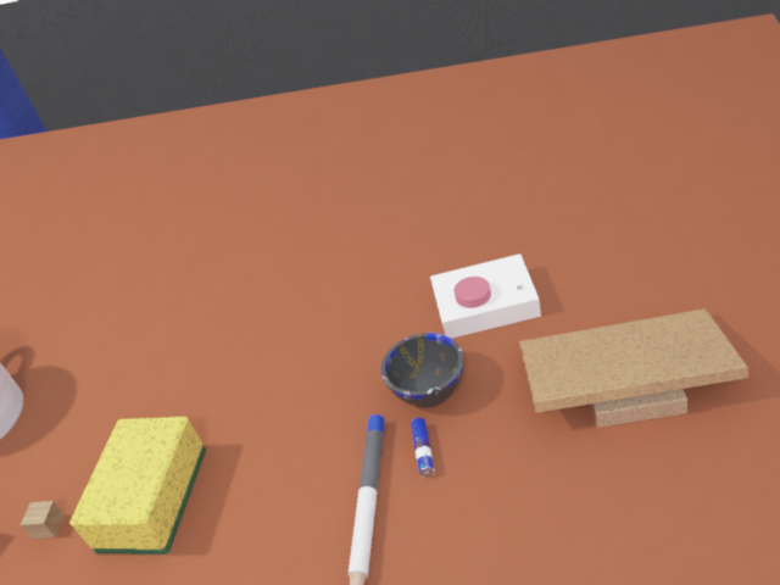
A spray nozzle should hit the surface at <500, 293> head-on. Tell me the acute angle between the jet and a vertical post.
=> 0°
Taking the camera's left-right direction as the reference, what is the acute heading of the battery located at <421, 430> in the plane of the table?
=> 84°
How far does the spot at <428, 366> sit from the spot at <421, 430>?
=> 6.4 cm
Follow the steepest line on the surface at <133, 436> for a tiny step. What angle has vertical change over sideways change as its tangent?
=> 0°
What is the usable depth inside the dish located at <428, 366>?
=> 2.1 cm
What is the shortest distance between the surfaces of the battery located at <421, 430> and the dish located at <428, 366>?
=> 1.0 cm
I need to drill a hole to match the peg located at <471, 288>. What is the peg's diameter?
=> 2.9 cm
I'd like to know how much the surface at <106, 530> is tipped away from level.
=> 89°
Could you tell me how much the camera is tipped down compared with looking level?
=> 40°
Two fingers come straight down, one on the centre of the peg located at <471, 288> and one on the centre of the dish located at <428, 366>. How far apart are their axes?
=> 8.3 cm
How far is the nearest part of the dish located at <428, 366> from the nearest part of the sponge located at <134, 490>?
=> 14.1 cm
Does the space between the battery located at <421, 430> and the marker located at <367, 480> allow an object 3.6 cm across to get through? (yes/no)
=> no
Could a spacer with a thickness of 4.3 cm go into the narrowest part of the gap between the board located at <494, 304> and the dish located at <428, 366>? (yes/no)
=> no
